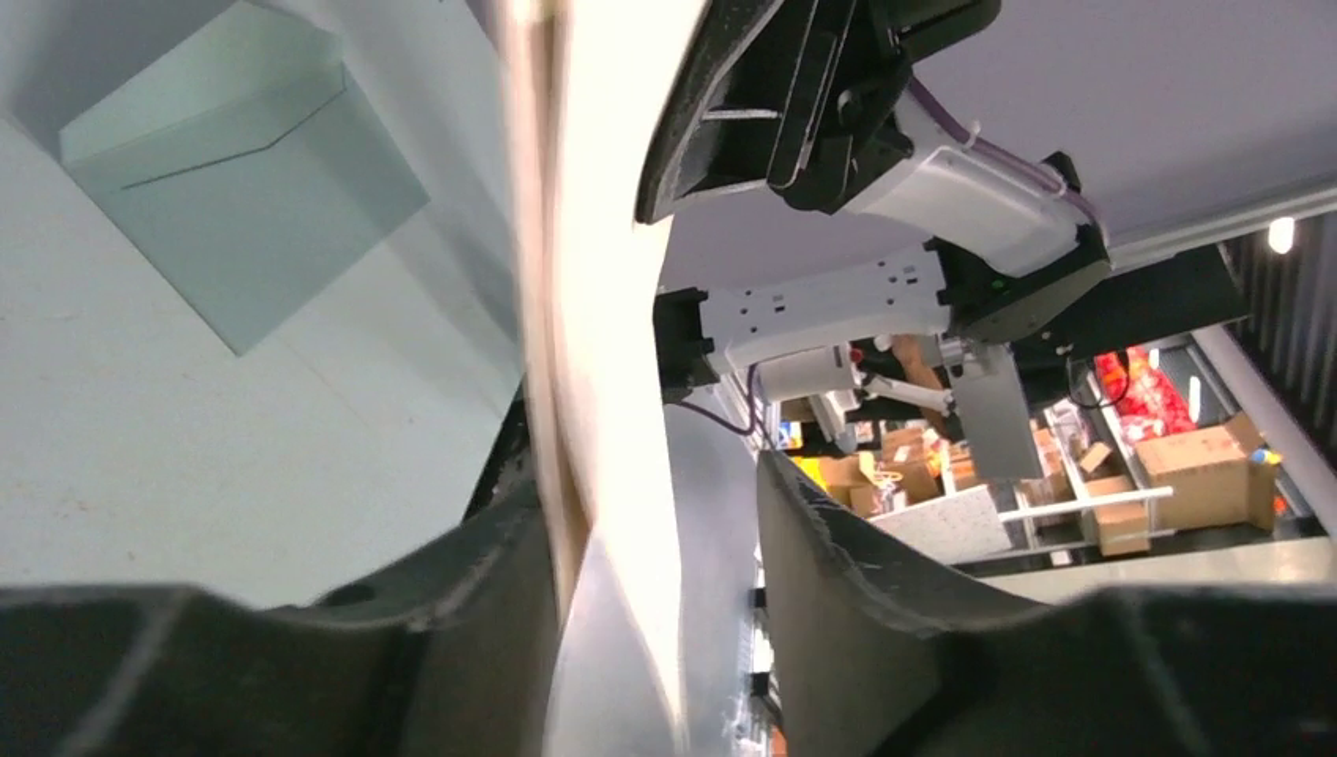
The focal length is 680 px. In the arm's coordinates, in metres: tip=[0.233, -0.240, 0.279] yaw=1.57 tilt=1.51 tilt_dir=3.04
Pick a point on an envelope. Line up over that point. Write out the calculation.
Envelope: pixel (234, 158)
Spot straight below the gripper: (45, 620)
Gap right in the image ~ -0.019 m (measured parallel to the ground, though from here the point appears right of the landing spot)
Gap up in the image ~ 0.252 m
Image right, in the arm's axes = (cos(yaw), sin(yaw)) = (cos(1.57), sin(1.57)) = (0.001, 1.000)
Image up, in the arm's axes = (-sin(yaw), cos(yaw)) = (-1.000, 0.001)
Move = gap right * image right + gap up * image up = -0.019 * (0.001, 1.000) + 0.252 * (-1.000, 0.001) = (-0.252, -0.019) m
Goal = tip + move = (0.233, -0.240) + (-0.252, -0.019) = (-0.019, -0.259) m
Length of the move = sqrt((-0.252)**2 + (-0.019)**2) = 0.253 m
Lined up to begin with (within 0.02 m)? 0.253 >= 0.02, so no
